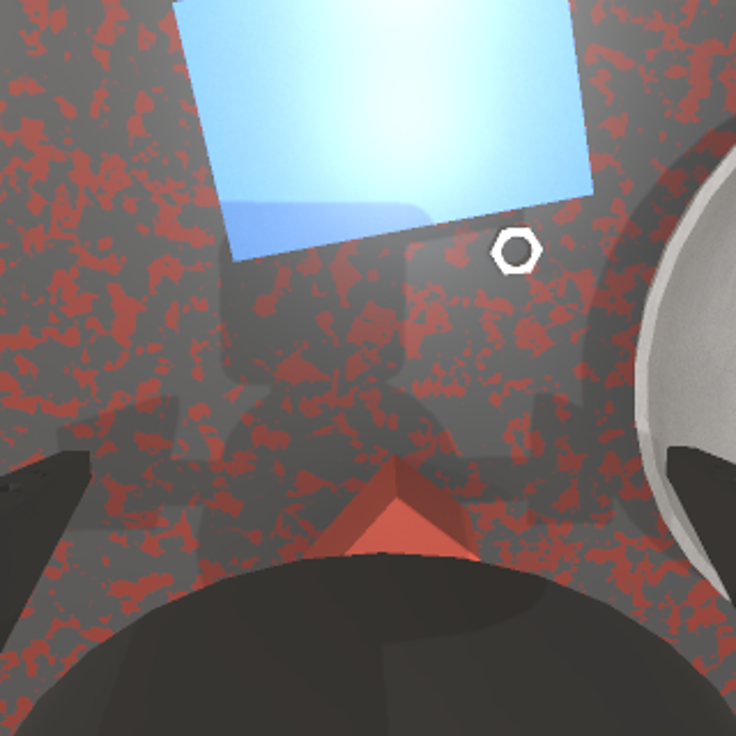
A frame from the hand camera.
Shift needed to aim at the block at (399, 518), excluding any forward motion?
0.4cm to the right, 5.5cm down
Robot, is the block at (389, 95) under 3cm from your finger tips?
No
Does the nut lie on the left-hand or right-hand side of the gripper?
Right
Suppose you drive the end effector forward by 5cm. Would you still come up short of the nut?
Yes
which direction should the robot hand go, and how much, to face the point at (35, 79) straight on
9.3cm to the left, 6.1cm up
Operator check: the point at (665, 382) left or right of TCP?
Right
How far in front of the end effector tip, along its axis, is the block at (399, 518)?
8.0cm
